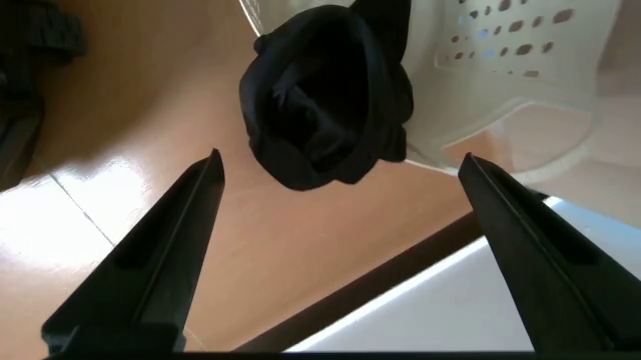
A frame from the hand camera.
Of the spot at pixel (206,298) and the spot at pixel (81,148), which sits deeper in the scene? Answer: spot at pixel (206,298)
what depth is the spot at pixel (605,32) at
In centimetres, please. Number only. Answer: 32.3
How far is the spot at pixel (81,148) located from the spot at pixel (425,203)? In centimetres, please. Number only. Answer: 68.7
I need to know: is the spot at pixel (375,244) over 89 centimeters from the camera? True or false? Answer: False
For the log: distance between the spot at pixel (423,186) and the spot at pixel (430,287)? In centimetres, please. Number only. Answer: 20.6
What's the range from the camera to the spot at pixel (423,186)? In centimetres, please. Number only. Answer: 69.2
